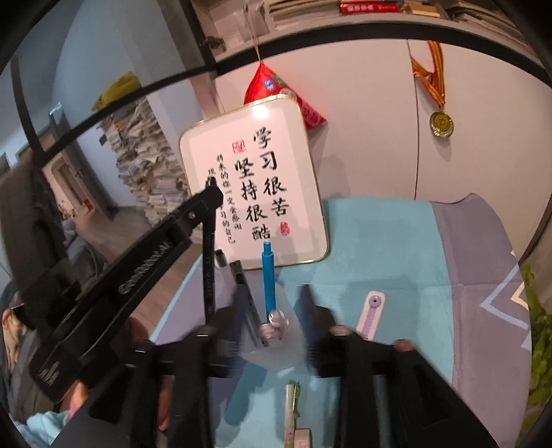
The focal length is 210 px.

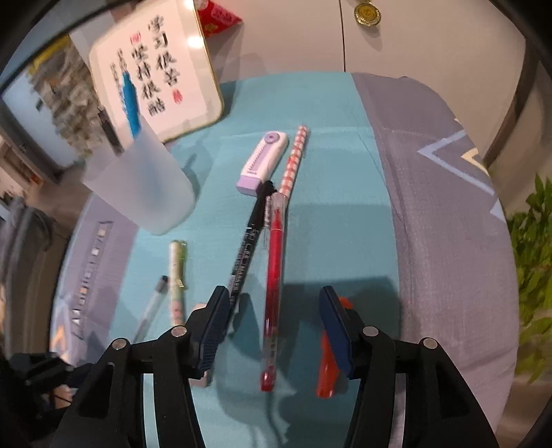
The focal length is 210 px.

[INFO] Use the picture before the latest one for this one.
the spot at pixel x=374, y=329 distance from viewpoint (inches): 7.8
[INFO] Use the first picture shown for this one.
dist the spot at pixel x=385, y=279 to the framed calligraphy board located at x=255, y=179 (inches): 8.7
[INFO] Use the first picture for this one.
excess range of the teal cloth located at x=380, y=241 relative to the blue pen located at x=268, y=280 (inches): 4.5
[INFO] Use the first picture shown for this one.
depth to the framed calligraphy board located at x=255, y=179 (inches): 11.2
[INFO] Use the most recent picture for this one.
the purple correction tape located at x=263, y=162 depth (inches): 7.2
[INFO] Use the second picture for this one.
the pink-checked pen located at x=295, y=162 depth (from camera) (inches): 7.2
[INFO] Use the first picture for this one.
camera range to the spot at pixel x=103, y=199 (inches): 98.4
